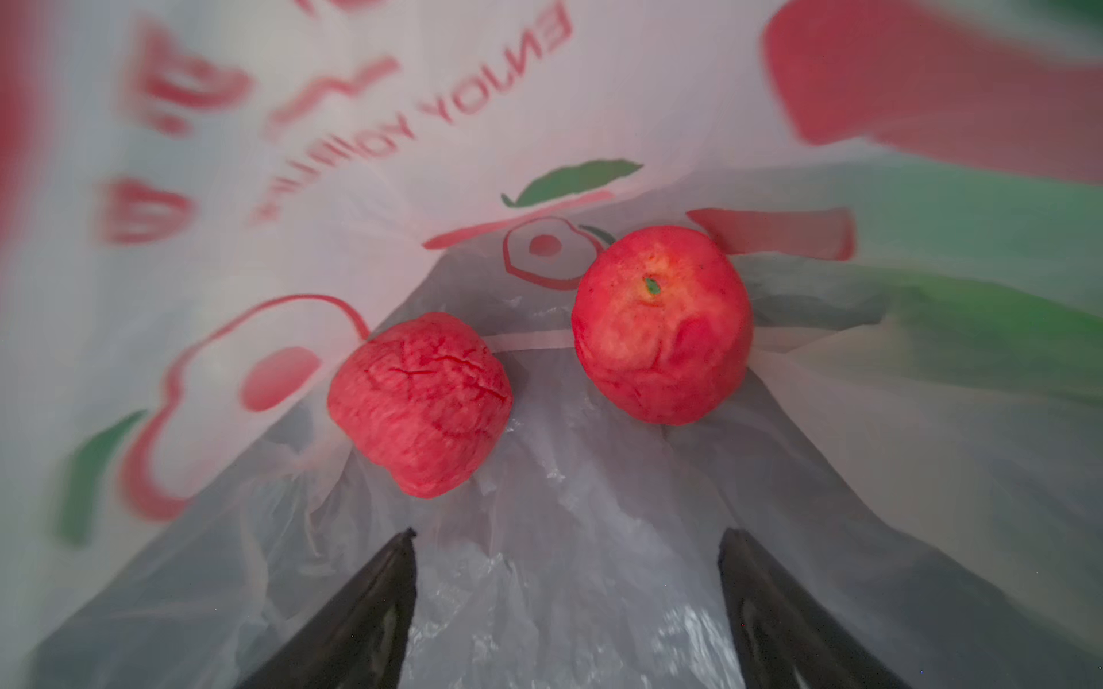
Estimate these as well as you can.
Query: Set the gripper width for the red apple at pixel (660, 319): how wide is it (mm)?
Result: I'd estimate 67 mm.
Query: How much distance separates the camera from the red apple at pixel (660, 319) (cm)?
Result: I'd say 13.9 cm.
